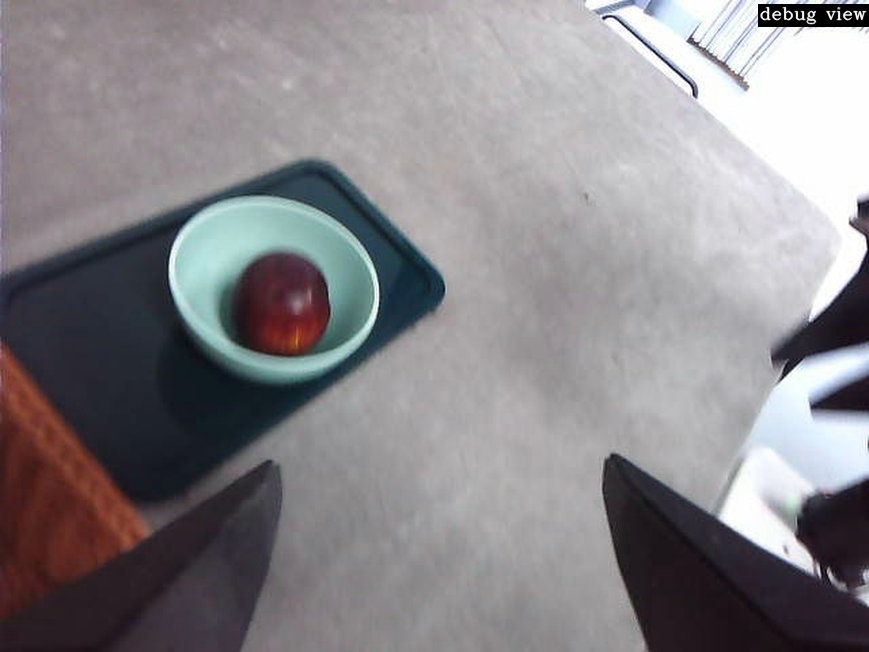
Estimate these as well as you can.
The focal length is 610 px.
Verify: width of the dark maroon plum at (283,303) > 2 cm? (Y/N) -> Y
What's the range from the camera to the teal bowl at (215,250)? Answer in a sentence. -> The distance from the camera to the teal bowl at (215,250) is 39.2 cm.
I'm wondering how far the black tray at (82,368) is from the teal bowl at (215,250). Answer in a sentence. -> distance from the teal bowl at (215,250) to the black tray at (82,368) is roughly 10.2 cm
